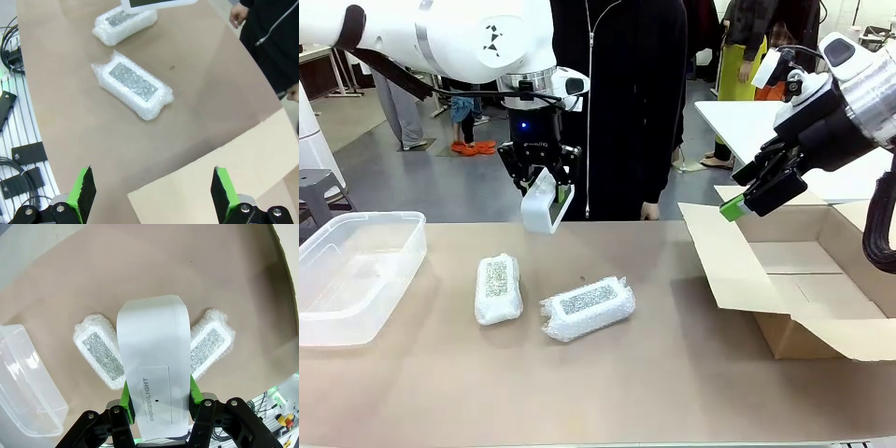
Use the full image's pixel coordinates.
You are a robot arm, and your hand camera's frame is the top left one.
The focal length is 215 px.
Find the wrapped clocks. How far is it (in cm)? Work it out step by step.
Pixel: (135, 85)
Opposite edges: (106, 64), (162, 107)
Size in pixels = sqrt((162 - 106)**2 + (107 - 64)**2) = 71 px
Physical size ~ 15.7 cm
Distance = focal length * physical size / size in pixels = 215 * 15.7 / 71 = 47.5 cm
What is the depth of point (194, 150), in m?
0.46
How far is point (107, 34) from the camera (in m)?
0.51
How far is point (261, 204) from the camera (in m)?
0.41
